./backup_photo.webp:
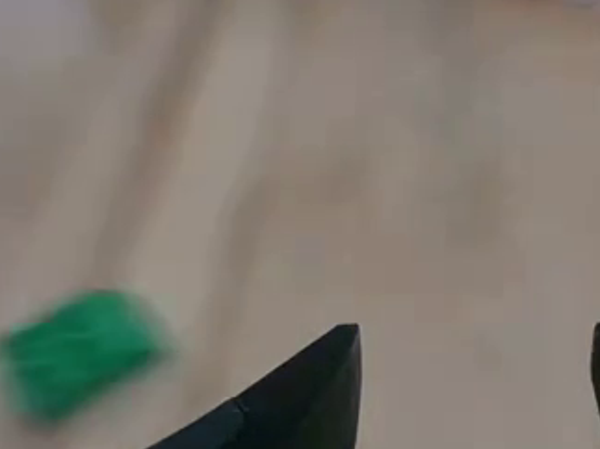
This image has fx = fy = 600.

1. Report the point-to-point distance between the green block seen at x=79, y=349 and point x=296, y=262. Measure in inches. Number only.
3.2
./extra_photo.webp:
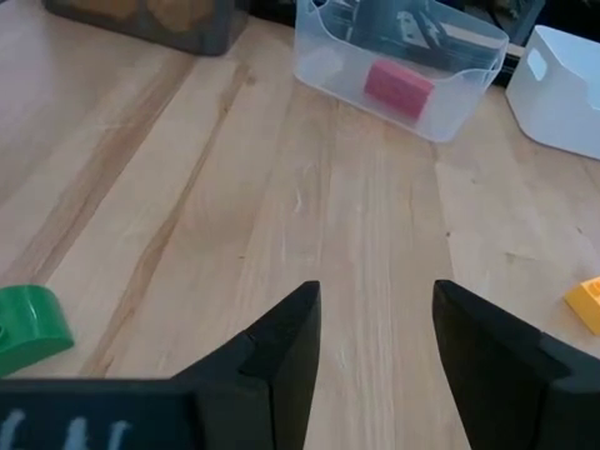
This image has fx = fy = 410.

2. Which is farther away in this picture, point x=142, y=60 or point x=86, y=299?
point x=142, y=60
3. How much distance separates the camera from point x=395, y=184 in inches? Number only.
12.2
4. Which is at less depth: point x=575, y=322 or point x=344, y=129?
point x=575, y=322
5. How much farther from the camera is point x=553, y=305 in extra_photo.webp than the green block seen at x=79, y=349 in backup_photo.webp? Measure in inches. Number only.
1.7
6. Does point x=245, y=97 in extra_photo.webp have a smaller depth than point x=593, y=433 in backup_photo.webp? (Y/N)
N.
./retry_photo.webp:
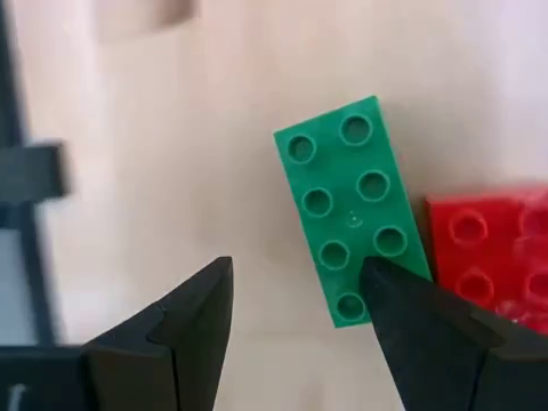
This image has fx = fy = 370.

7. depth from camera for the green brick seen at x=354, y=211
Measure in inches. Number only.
3.8
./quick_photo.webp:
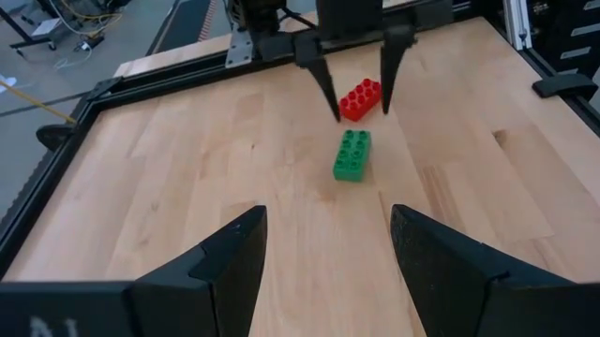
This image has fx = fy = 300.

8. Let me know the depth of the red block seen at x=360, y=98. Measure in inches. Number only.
16.2
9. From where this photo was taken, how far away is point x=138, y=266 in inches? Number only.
13.9
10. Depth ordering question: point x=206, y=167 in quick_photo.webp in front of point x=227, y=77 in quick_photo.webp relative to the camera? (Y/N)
Y.
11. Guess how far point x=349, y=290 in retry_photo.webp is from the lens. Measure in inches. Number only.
3.9
